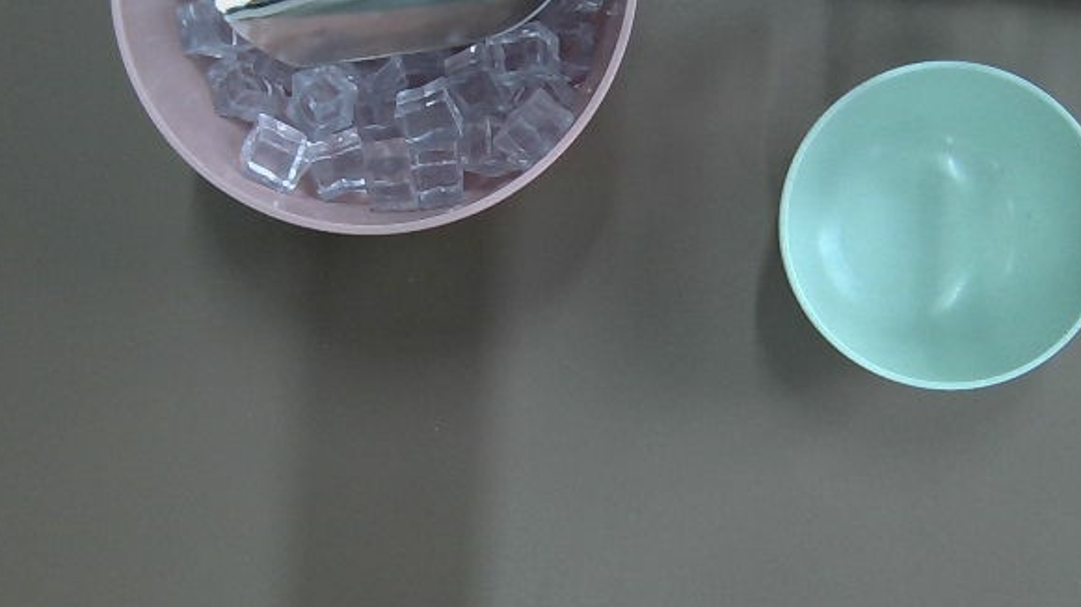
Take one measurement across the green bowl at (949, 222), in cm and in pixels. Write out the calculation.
True size ≈ 13.6 cm
Edges: (947, 62), (947, 388)
Apparent size = 388 − 62 = 326 px
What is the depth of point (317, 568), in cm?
41.4
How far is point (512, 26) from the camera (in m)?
0.335
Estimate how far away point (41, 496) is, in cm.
41.9
